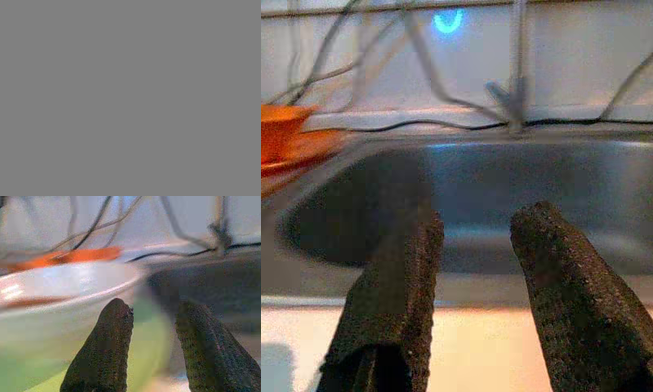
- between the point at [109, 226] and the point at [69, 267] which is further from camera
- The point at [109, 226]
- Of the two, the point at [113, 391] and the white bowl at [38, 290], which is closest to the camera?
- The point at [113, 391]
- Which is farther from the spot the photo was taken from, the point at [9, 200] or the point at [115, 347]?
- The point at [9, 200]
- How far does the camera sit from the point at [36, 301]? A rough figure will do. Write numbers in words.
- Twenty centimetres
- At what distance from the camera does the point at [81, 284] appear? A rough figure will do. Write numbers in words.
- Twenty-six centimetres
